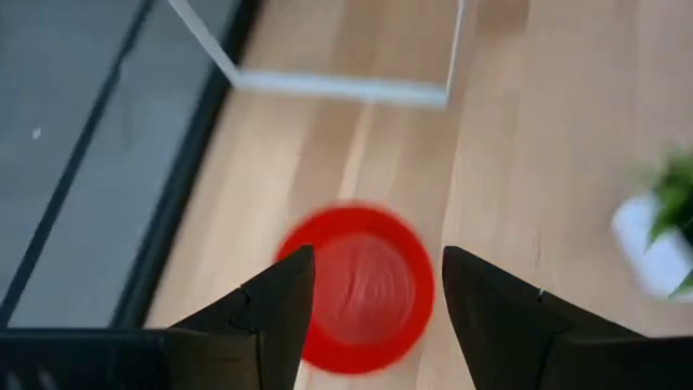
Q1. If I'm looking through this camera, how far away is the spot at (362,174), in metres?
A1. It's 0.325 metres away.

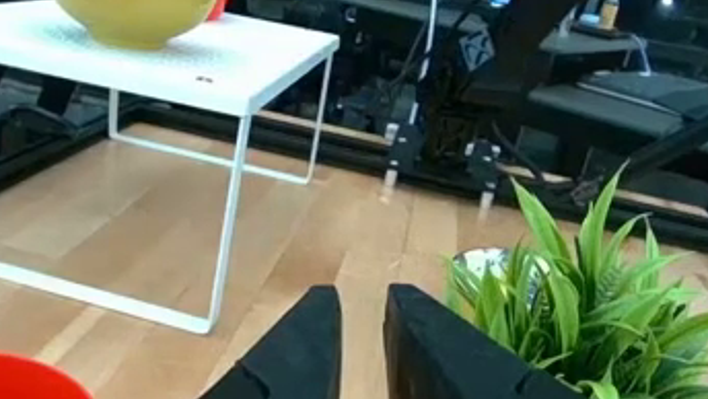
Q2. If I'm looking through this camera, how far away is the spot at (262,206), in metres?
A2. It's 0.624 metres away.

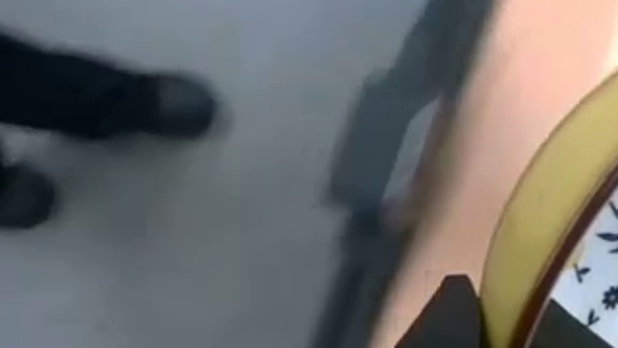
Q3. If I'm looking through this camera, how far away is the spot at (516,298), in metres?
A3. It's 0.080 metres away.

